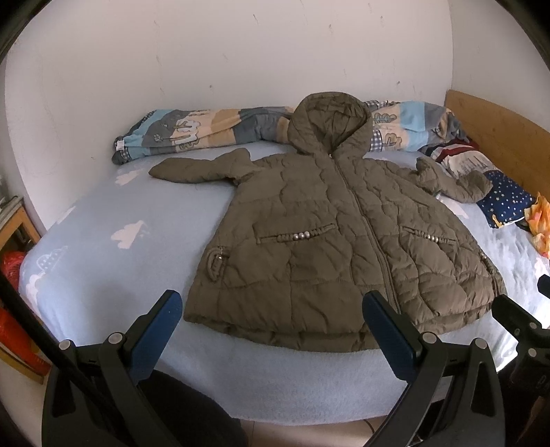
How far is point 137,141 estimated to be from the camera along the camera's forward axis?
2.492 feet

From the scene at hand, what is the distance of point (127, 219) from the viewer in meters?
0.454

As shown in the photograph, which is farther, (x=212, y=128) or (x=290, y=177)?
(x=212, y=128)

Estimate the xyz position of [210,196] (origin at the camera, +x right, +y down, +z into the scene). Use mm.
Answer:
(-160, -66, 510)

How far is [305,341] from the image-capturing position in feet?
0.733

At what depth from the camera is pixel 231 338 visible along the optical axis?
0.784ft

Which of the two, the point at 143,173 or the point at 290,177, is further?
the point at 143,173

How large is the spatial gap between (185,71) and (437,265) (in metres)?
1.484

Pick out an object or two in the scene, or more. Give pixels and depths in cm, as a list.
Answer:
- rolled quilt (205,133): 78.9 cm
- jacket (337,248): 31.5 cm
- bed (101,248): 36.8 cm

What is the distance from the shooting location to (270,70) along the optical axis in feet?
3.288

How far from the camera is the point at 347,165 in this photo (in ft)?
1.958

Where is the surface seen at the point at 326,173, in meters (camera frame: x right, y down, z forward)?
(0.131, -0.129, 0.530)

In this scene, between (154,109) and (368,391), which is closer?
(368,391)

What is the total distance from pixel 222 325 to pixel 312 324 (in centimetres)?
10.9

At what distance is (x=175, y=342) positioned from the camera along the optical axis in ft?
0.748

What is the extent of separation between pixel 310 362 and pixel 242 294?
0.397 feet

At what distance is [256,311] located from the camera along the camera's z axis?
23.9 centimetres

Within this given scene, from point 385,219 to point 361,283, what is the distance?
164 mm
